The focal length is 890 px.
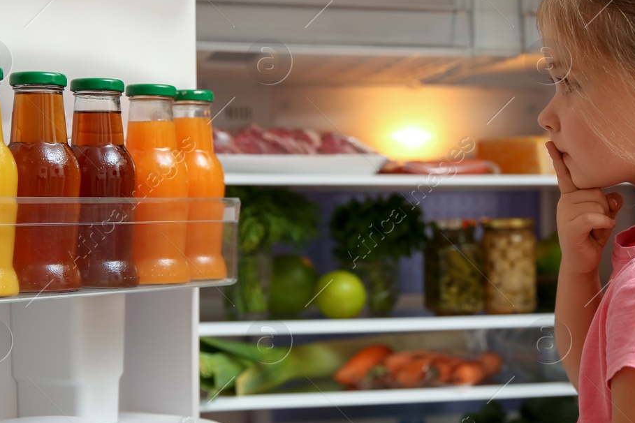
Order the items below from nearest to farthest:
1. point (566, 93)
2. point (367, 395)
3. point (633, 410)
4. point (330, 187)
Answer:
point (633, 410) → point (566, 93) → point (367, 395) → point (330, 187)

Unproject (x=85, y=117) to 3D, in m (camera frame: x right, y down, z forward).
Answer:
(-0.24, -0.10, 0.96)

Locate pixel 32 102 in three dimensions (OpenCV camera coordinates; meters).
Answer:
(-0.28, -0.11, 0.91)

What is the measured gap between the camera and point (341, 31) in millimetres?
1611

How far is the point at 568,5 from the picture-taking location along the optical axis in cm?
82

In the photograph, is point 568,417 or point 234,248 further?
point 568,417

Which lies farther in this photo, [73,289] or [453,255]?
[453,255]

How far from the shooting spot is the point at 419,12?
1.63 meters

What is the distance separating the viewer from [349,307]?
65.2 inches

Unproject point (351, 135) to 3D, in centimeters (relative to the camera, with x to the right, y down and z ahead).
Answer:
(7, -16, 191)

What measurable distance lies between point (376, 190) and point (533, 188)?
0.36 metres

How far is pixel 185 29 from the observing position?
44.1 inches

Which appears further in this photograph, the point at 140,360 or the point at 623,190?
the point at 623,190

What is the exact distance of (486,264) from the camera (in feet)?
5.64

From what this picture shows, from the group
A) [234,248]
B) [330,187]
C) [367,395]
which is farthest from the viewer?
[330,187]

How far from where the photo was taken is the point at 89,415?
3.42ft

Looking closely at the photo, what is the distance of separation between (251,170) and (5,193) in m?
0.75

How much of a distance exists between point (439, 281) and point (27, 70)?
0.99 meters

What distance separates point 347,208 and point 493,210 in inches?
14.9

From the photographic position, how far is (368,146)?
1.92m

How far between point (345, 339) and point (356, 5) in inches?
25.5

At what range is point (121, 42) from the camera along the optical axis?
106 centimetres

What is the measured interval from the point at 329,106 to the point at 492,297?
0.54 m
